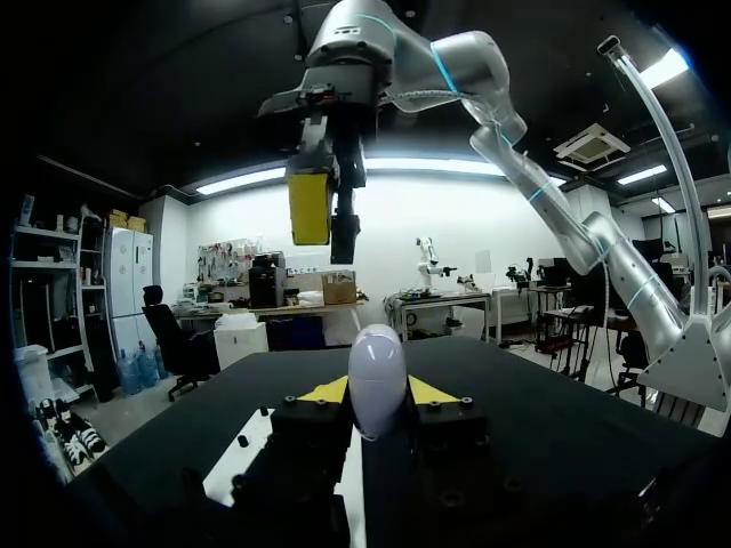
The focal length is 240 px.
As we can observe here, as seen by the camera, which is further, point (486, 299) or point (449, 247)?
point (449, 247)

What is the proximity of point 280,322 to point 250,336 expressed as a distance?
0.644m

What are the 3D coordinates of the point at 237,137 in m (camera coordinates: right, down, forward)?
(-2.069, -2.140, 2.474)

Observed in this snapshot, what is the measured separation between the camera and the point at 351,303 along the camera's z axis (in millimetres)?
2500

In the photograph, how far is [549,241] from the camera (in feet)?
10.855

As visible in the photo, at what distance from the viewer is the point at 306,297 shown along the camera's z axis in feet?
8.336

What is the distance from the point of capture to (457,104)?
247.5 centimetres

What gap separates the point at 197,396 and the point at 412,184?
3.421m

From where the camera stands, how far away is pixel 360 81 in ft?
0.470

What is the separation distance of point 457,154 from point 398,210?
1.134 m

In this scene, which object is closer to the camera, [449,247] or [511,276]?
[511,276]

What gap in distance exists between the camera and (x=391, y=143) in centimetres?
270.3

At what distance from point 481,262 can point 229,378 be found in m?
3.067

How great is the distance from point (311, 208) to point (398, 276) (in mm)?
3023

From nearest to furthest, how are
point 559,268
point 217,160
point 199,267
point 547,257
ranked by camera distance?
point 559,268, point 217,160, point 199,267, point 547,257

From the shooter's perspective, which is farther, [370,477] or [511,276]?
[511,276]

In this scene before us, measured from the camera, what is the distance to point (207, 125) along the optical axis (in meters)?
2.039

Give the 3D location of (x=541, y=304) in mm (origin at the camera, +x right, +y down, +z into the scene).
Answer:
(2162, 225, 2752)

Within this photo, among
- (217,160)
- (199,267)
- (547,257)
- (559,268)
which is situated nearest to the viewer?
(559,268)

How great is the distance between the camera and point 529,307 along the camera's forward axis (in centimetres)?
312.3

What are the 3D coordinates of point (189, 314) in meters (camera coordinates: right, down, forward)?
(-2.405, 0.334, 2.280)

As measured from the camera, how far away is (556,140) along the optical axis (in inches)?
103.66

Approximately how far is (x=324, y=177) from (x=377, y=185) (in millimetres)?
3347
